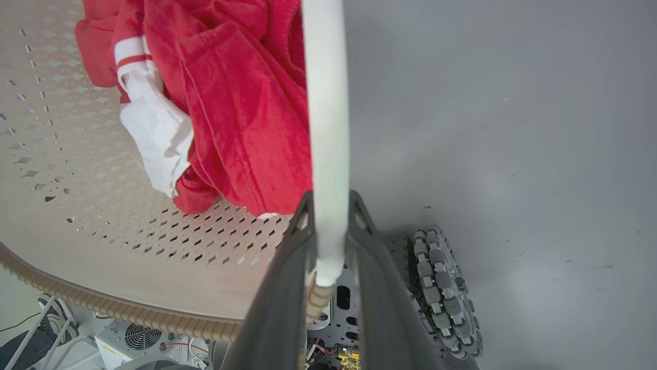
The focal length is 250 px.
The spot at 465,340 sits thirty-one centimetres from the camera.
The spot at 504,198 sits forty-one centimetres from the camera.
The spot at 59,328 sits ninety-two centimetres from the camera.
